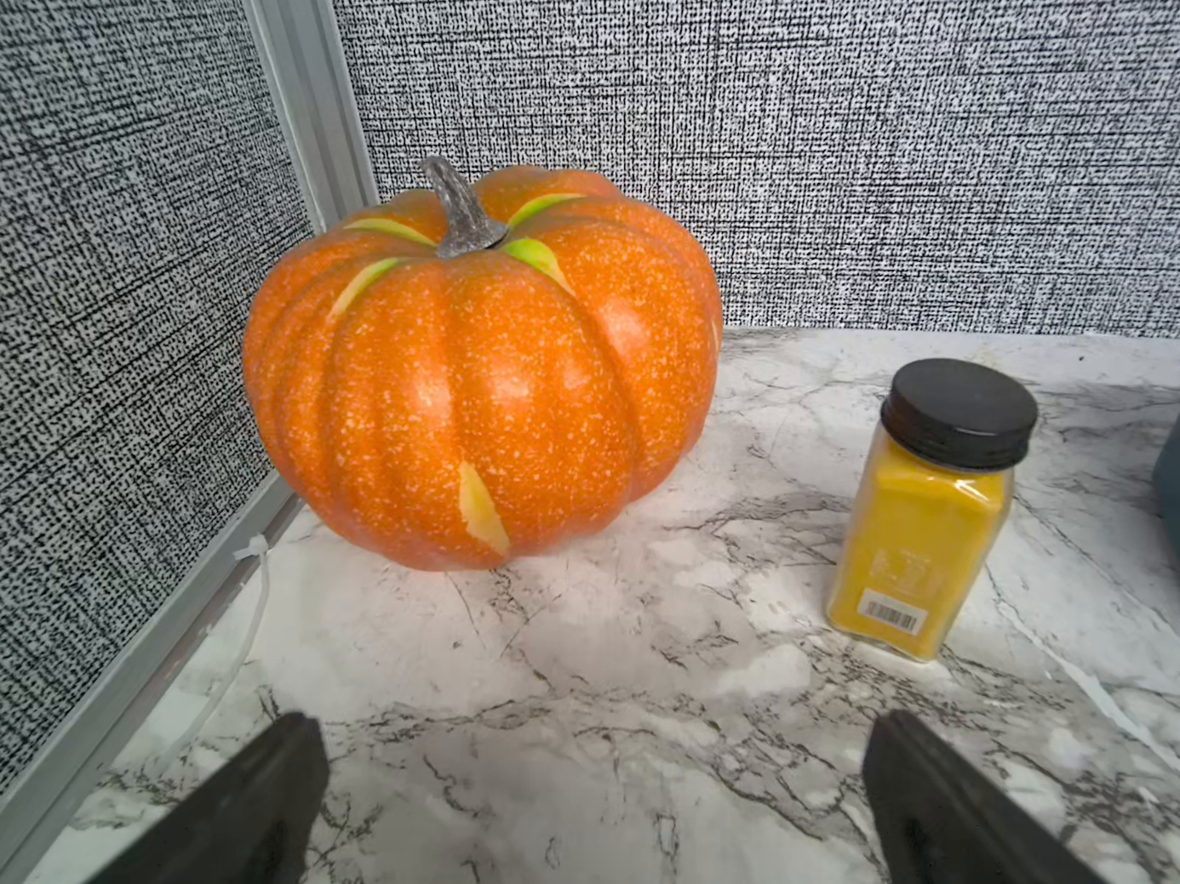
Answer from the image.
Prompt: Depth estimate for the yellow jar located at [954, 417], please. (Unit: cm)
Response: 17.9 centimeters

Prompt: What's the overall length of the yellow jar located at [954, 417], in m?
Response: 0.106 meters

